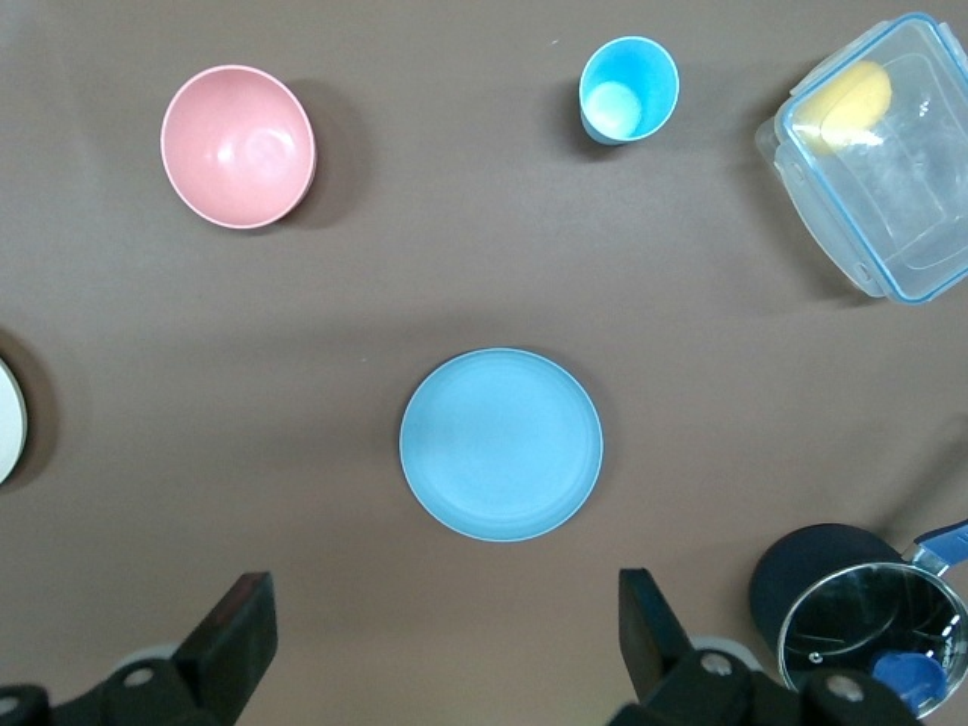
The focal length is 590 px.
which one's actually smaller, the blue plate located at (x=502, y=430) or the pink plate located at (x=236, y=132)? the pink plate
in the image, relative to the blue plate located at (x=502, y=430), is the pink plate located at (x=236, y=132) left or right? left
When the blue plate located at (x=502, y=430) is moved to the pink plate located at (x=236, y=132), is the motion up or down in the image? up
